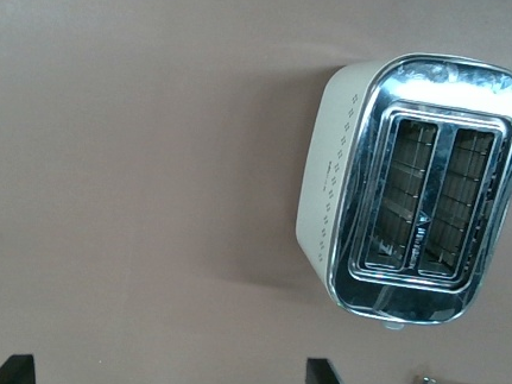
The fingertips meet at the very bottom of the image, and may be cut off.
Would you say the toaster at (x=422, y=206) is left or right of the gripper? right
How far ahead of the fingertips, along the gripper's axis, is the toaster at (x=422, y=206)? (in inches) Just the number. 10.2
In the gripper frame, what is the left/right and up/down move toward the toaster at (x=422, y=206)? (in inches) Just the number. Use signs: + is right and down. 8.4, -1.0
